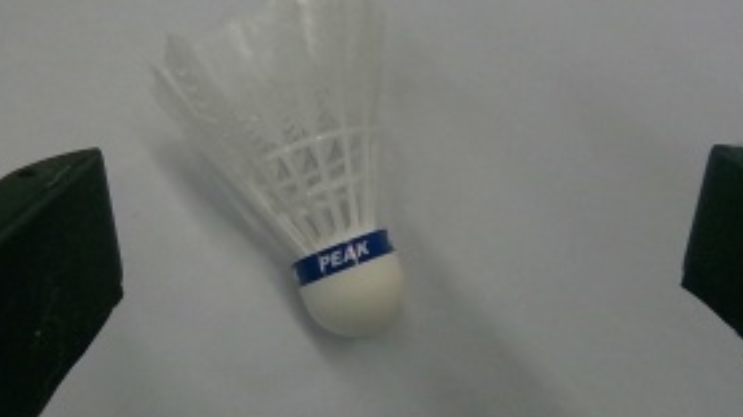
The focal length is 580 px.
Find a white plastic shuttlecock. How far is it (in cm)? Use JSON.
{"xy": [271, 84], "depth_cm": 13.3}
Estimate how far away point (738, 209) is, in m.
0.081
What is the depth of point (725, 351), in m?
0.150
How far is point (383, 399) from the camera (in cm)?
14.7
